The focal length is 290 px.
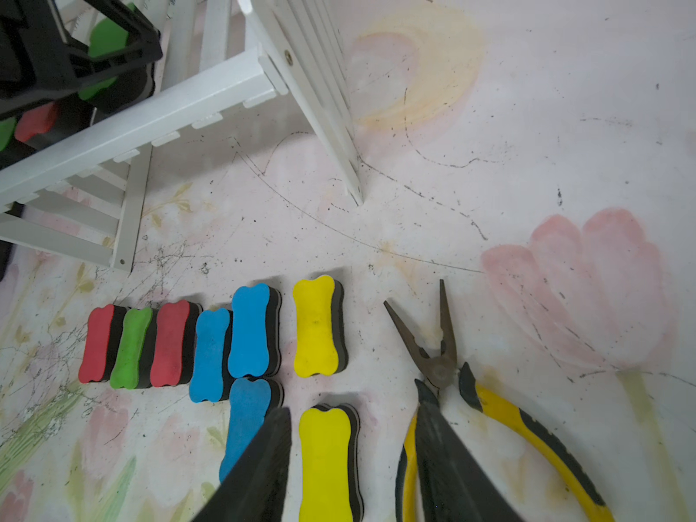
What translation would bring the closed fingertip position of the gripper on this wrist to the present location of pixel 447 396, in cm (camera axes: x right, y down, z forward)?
(6.7, 3.7, 10.4)

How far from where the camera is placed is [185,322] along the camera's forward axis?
0.273 m

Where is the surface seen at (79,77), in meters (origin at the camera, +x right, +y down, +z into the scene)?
(-0.123, -0.078, 0.132)

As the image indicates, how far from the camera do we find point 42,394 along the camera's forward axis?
33.7 cm

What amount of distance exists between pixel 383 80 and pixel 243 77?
0.658 ft

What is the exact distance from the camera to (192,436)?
258 mm

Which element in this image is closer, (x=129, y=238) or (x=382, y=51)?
(x=382, y=51)

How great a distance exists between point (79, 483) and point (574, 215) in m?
0.482

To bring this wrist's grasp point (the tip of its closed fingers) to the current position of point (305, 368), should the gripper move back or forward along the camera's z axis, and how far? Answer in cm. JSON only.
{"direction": "forward", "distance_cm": 12.4}

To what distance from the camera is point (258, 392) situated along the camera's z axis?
0.227 m

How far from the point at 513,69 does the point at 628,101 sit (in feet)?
0.290

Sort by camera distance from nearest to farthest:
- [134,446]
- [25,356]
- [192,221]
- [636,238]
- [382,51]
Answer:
[636,238]
[134,446]
[382,51]
[192,221]
[25,356]

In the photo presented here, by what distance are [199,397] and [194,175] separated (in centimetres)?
24.1

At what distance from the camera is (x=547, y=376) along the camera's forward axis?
18.6 centimetres

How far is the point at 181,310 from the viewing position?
27.9cm

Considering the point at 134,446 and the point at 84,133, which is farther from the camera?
the point at 134,446

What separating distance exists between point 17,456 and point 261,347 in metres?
0.328

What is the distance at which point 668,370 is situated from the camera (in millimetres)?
167

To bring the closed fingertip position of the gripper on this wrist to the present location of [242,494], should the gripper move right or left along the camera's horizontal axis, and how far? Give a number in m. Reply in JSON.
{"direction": "left", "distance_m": 0.023}

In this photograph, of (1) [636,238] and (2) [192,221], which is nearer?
(1) [636,238]

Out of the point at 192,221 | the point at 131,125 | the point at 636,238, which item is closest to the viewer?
the point at 131,125

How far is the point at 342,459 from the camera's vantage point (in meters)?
0.194

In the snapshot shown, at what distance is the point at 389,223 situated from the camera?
252mm

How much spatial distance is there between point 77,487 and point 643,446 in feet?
1.482

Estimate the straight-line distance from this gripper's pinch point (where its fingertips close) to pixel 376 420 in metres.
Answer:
0.131

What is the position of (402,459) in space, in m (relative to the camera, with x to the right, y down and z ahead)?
(0.035, 0.119, 0.189)

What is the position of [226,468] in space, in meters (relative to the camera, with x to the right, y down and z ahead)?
(-0.089, 0.142, 0.218)
